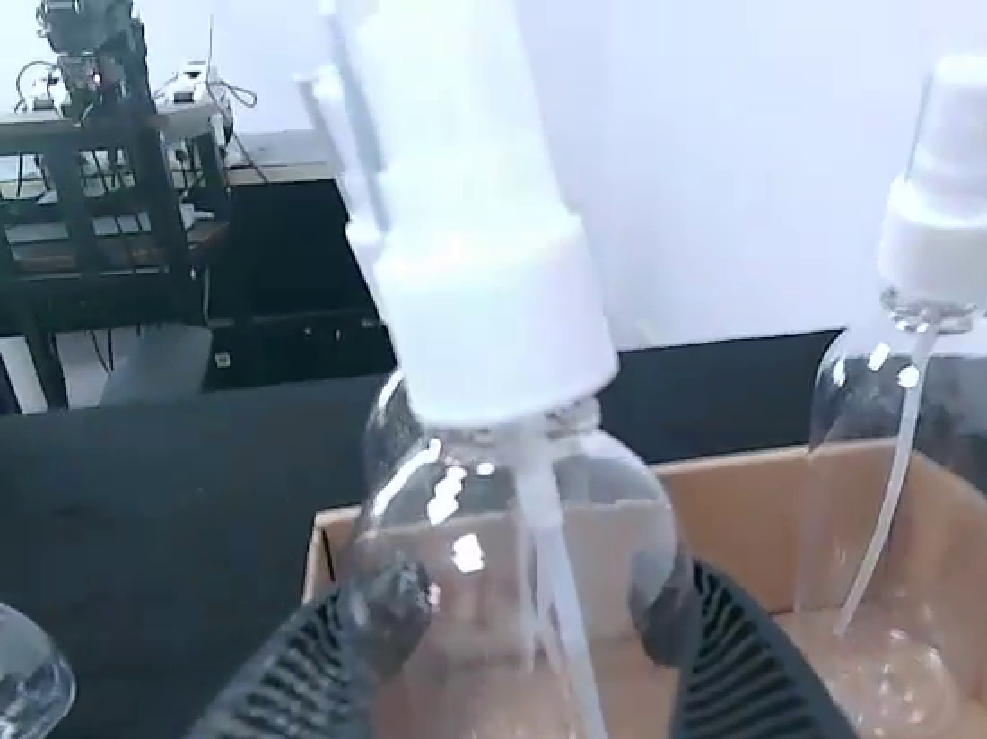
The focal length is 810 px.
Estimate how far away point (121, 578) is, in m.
0.239
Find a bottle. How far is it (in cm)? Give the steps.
Position in the image: (962, 372)
Edge pixels: (894, 736), (955, 57)
Span in the image = √((955 − 894)² + (736 − 57)²) = 682 px
Physical span ≈ 13.9 cm
Depth = focal length × physical span / span in the image = 810 × 13.9 / 682 = 16.5 cm
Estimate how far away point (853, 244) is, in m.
0.718
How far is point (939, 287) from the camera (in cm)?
15.3
